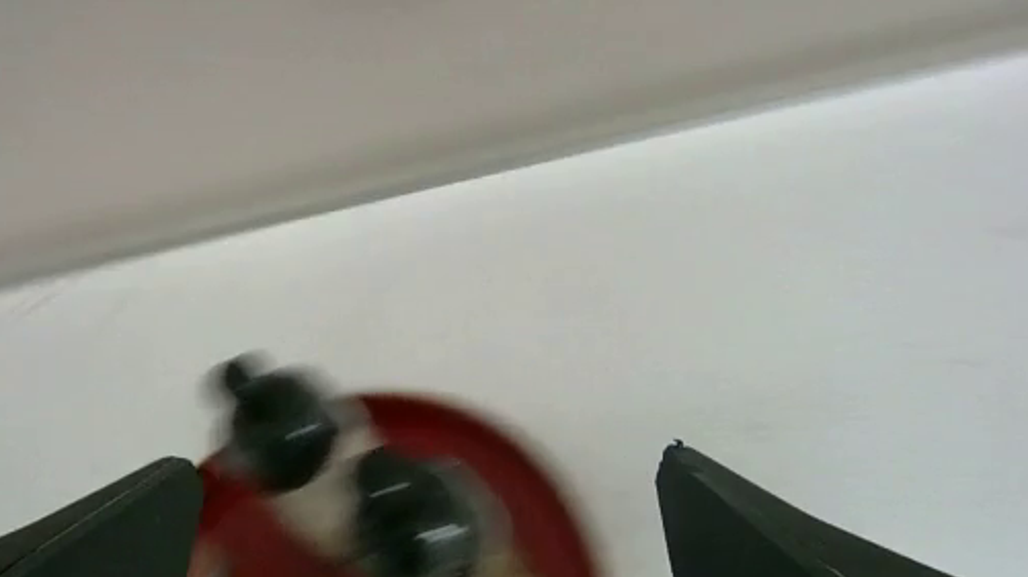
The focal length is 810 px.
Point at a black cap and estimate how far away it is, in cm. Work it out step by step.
Location: (282, 426)
Endpoints: (232, 359), (315, 477)
Size in the image = sqrt((315 - 232)**2 + (477 - 359)**2) = 144 px
Real size ~ 6.5 cm
Depth = focal length * real size / size in the image = 810 * 6.5 / 144 = 36.6 cm
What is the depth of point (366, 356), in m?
0.536
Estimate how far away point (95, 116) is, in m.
0.606
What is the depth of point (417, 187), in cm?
61.7
